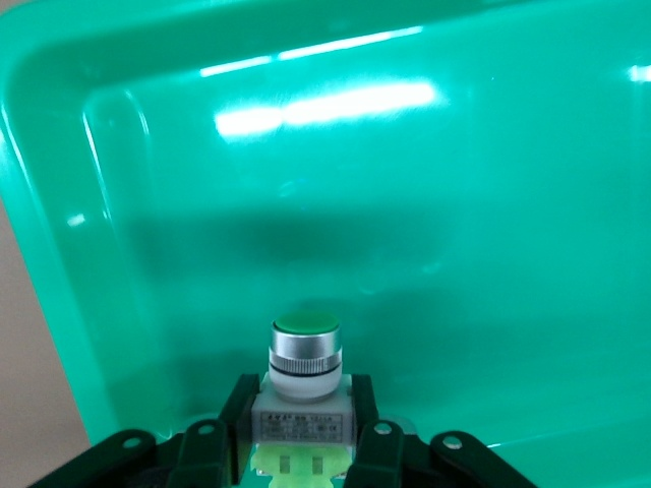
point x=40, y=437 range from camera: 7.9 inches
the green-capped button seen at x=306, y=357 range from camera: 5.5 inches
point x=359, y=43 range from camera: 6.7 inches
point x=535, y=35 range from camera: 6.8 inches
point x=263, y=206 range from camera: 7.2 inches
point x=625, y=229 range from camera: 7.6 inches
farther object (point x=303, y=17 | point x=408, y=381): point x=408, y=381
